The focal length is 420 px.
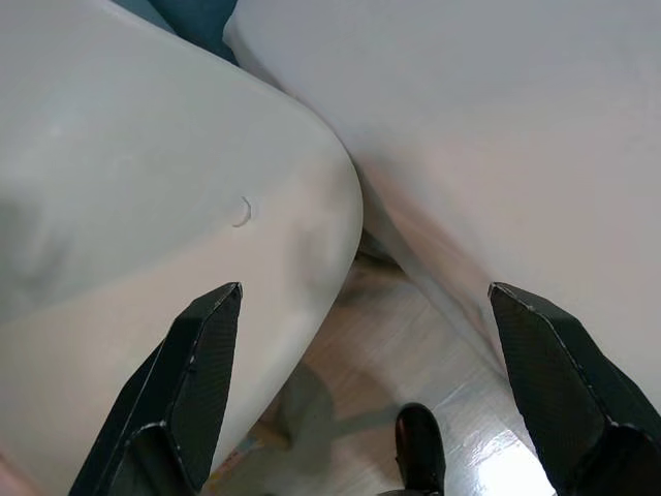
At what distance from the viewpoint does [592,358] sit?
76 millimetres

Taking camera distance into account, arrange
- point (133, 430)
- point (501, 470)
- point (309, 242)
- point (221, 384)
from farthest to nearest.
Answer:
1. point (501, 470)
2. point (309, 242)
3. point (221, 384)
4. point (133, 430)

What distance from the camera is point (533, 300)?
94mm

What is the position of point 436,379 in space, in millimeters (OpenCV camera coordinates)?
(207, 267, 819)

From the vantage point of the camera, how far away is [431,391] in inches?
32.06

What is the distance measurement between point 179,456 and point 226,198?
33.1 cm

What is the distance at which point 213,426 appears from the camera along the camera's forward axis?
88 millimetres

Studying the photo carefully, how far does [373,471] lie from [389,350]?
22.9 centimetres

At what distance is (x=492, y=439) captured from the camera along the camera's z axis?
754 millimetres

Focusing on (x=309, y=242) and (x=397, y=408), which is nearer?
(x=309, y=242)

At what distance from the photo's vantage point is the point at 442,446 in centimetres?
75.3

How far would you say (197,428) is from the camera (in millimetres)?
79

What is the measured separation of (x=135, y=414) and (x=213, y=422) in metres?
0.024

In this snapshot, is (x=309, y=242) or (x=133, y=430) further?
(x=309, y=242)

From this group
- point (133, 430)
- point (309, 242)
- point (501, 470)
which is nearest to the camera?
point (133, 430)

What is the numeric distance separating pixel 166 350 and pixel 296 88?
37.5cm

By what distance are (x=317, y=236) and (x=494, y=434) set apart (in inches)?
24.19

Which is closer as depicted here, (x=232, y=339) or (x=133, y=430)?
(x=133, y=430)

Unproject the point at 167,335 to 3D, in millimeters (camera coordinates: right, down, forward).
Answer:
(-32, 18, 82)

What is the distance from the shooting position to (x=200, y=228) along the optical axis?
38.2cm

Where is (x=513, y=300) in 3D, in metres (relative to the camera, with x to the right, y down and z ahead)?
(0.043, 0.013, 0.099)

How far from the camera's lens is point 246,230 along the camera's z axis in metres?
0.374
